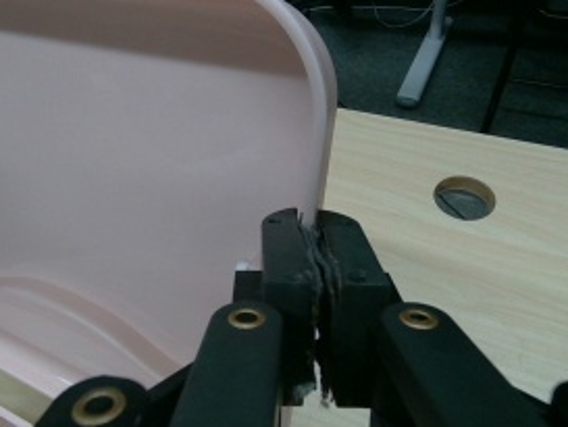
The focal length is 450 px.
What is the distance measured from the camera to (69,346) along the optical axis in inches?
7.69

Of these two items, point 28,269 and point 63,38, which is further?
point 28,269

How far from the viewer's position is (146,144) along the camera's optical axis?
6.02 inches

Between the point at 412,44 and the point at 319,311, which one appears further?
the point at 412,44

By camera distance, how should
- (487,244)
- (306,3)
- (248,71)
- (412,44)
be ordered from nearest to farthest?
(248,71) → (487,244) → (412,44) → (306,3)

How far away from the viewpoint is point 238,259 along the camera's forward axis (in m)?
0.147

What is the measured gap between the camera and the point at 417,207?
387 mm

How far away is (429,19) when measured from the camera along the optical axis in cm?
172.4

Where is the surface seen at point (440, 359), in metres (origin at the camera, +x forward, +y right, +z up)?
(0.062, 0.021, -0.020)

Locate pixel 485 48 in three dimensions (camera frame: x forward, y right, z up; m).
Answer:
(1.585, 0.695, 0.567)

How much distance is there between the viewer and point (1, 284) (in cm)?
20.5

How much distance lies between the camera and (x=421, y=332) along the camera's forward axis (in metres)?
0.068

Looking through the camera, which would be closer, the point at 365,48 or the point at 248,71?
the point at 248,71

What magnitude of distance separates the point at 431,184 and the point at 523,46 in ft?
4.801

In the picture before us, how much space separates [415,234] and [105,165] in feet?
0.886

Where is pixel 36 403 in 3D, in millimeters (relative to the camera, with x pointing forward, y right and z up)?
(305, -172, -132)

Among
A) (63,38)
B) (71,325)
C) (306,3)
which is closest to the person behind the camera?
(63,38)

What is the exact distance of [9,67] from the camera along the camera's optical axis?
0.550 ft

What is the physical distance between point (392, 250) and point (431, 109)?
1175mm

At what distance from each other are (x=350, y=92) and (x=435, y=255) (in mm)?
1238

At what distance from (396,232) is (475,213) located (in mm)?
73

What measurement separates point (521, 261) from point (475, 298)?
51 millimetres

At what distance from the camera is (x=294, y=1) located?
188.6 centimetres
